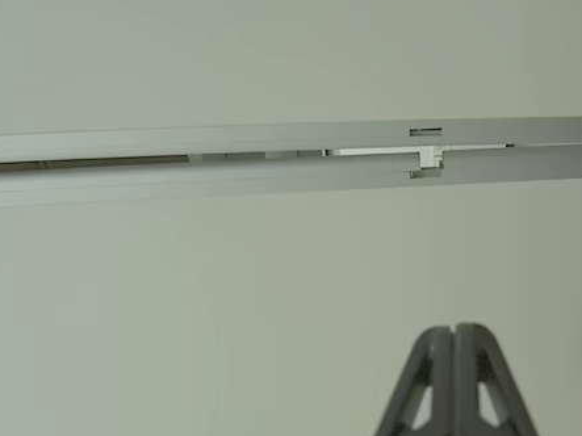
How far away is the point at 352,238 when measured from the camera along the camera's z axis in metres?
0.80

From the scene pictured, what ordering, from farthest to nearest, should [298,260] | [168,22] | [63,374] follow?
[63,374] > [298,260] > [168,22]

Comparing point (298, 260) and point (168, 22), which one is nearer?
point (168, 22)

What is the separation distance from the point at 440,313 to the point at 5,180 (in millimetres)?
534

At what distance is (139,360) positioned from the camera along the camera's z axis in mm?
925

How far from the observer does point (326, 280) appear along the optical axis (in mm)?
830

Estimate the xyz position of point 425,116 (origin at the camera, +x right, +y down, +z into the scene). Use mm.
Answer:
(148, -112, 713)

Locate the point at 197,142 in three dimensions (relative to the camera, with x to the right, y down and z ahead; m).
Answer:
(-0.097, -0.081, 0.767)

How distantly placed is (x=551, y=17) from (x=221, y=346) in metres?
0.58

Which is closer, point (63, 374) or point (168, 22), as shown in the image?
point (168, 22)

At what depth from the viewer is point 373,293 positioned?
2.722 feet

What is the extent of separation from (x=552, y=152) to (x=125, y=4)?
0.47 m

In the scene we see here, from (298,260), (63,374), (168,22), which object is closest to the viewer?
(168,22)

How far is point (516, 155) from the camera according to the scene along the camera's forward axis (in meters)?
0.72

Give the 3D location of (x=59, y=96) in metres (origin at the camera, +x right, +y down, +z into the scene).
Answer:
(-0.238, -0.126, 0.773)

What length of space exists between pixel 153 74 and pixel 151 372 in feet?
1.35

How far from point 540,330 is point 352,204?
0.31 m

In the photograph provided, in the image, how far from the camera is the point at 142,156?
0.81 meters

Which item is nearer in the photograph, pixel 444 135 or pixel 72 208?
pixel 444 135

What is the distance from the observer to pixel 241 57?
720 mm

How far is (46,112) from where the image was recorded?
2.572 feet

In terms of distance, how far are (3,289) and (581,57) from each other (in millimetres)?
749

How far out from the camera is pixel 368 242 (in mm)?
797
